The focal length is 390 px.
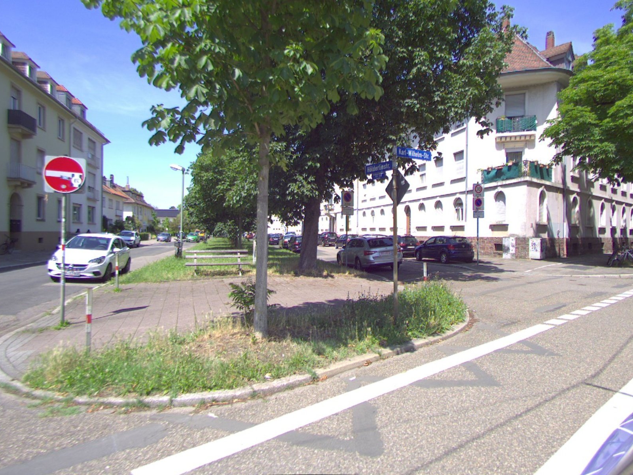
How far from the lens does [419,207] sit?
103 ft

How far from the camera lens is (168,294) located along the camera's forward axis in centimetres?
935

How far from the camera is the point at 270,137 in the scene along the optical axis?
199 inches

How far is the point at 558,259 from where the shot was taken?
19.5 m

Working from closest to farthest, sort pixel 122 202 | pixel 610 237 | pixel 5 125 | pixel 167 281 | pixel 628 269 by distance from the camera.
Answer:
pixel 167 281
pixel 628 269
pixel 5 125
pixel 610 237
pixel 122 202

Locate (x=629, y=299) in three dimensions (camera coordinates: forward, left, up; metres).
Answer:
(9.39, -7.42, -1.41)

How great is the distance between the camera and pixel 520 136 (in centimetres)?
2333

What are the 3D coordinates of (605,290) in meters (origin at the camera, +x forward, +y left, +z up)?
(10.97, -8.02, -1.41)

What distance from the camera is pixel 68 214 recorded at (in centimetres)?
3370

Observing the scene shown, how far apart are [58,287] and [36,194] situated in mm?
21582

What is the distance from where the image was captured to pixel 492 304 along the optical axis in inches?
349

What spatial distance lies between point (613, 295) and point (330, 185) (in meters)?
8.31

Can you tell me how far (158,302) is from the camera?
8395 millimetres

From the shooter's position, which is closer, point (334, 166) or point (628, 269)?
point (334, 166)

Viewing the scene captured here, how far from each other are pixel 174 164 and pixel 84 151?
2460 centimetres

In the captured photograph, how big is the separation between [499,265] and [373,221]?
24.2 m

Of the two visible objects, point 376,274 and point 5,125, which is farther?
point 5,125

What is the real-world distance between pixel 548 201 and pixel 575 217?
4927 millimetres

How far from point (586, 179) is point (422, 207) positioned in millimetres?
10703

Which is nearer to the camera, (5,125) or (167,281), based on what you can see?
(167,281)

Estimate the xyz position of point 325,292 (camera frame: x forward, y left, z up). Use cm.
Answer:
(982, -21, -131)

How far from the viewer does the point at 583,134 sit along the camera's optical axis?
647 inches

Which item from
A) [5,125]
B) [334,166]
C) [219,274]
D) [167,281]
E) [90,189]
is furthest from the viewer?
[90,189]
